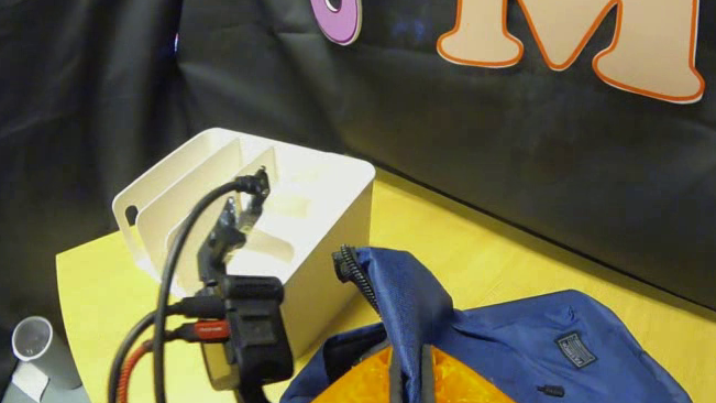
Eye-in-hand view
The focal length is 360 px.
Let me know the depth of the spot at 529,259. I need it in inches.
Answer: 20.8 inches or so.
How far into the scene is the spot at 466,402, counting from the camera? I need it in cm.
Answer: Its depth is about 9.2 centimeters.
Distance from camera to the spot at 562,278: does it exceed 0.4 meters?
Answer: Yes.
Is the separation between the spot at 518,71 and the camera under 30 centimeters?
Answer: No.
